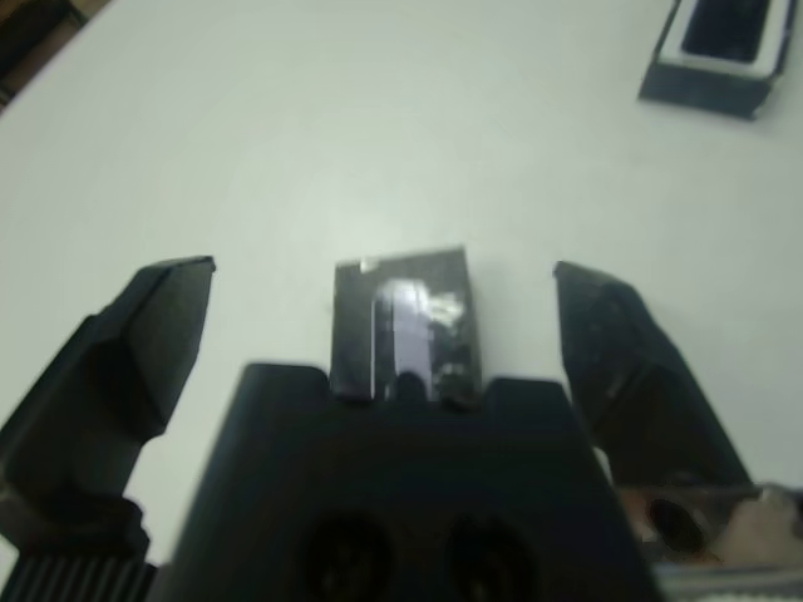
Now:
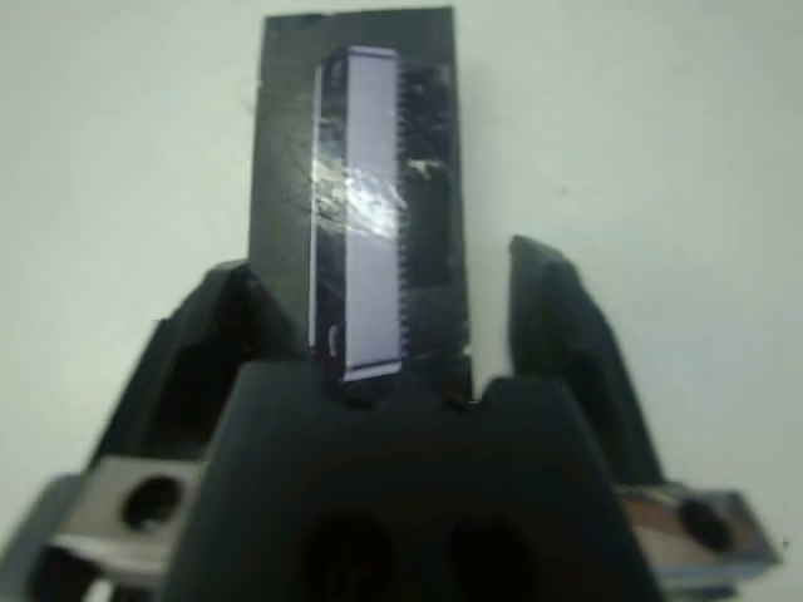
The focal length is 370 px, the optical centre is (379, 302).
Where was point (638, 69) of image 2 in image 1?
[641, 247]
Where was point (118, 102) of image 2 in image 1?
[246, 308]
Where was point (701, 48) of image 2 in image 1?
[702, 218]
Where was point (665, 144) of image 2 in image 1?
[677, 311]
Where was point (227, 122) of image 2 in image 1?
[318, 319]
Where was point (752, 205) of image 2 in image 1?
[774, 360]
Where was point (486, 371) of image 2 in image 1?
hidden
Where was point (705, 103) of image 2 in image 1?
[712, 269]
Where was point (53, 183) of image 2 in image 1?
[202, 369]
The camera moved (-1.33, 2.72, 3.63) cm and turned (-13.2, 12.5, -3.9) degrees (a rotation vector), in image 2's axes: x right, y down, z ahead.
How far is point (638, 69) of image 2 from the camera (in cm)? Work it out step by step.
Same point in image 1: (641, 247)
Lens distortion: small
Corrected for the turn = (641, 247) rotated by (13.2, -12.5, 3.9) degrees = (550, 182)
Parallax in y = 182 − 69 = 113 px
Pixels from centre = 182 − 302 = -120 px
Depth = (focal length × move down − pixels from centre × move ahead) ÷ parallax = (370 × 2.72 − (-120) × 3.63) ÷ 113 = (1006.4 − (-435.6)) ÷ 113 = 1442 ÷ 113 = 12.8 cm
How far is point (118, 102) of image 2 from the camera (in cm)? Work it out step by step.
Same point in image 1: (246, 308)
Lens distortion: small
Corrected for the turn = (246, 308) rotated by (13.2, -12.5, 3.9) degrees = (143, 203)
Parallax in y = 203 − 102 = 101 px
Pixels from centre = 203 − 302 = -99 px
Depth = (focal length × move down − pixels from centre × move ahead) ÷ parallax = (370 × 2.72 − (-99) × 3.63) ÷ 101 = (1006.4 − (-359.37)) ÷ 101 = 1365.77 ÷ 101 = 13.5 cm
